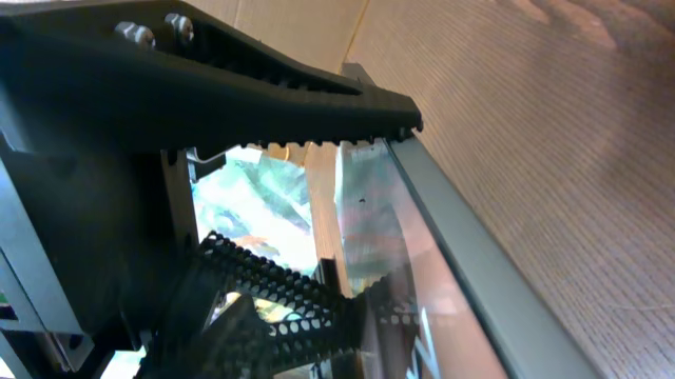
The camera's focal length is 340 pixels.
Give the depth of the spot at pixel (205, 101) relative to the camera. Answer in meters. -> ~0.06 meters
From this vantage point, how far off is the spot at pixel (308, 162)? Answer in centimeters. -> ~81 centimeters
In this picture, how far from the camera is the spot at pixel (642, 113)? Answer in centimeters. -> ~17 centimeters
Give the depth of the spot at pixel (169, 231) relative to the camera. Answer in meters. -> ~0.12 meters
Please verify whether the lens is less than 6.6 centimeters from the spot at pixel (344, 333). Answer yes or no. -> no
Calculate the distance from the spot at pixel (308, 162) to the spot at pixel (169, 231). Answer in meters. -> ~0.70 meters
